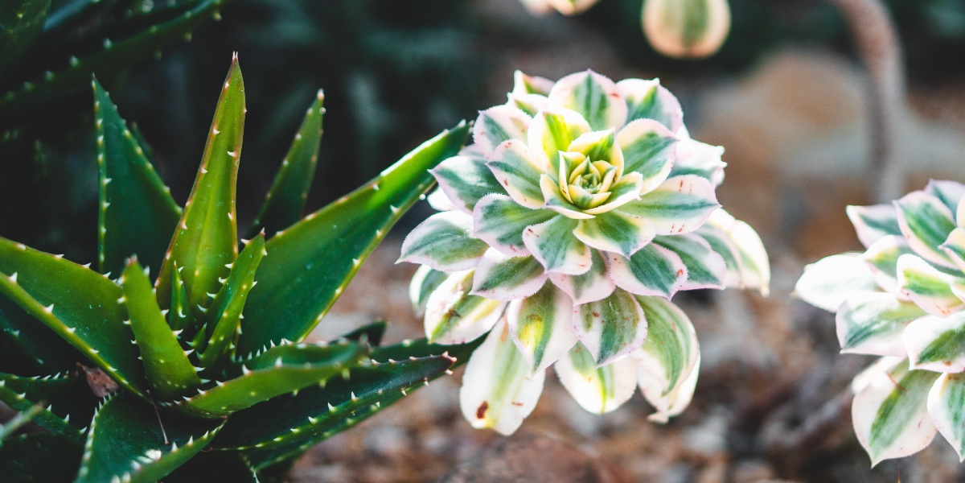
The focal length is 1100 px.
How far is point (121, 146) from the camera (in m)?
0.419
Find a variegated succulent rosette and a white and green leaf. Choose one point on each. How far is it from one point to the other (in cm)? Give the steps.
Variegated succulent rosette: pixel (577, 247), depth ≈ 38.0 cm
White and green leaf: pixel (667, 357), depth ≈ 39.4 cm
Gap across the image ≈ 5.2 cm
Depth gap = 39.4 - 38.0 = 1.4 cm
Total distance = sqrt(gap across the image^2 + depth gap^2) = sqrt(5.2^2 + 1.4^2) = 5.4 cm
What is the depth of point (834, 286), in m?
0.424
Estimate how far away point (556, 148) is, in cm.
39.6
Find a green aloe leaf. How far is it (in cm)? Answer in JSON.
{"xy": [209, 204], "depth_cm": 39.0}
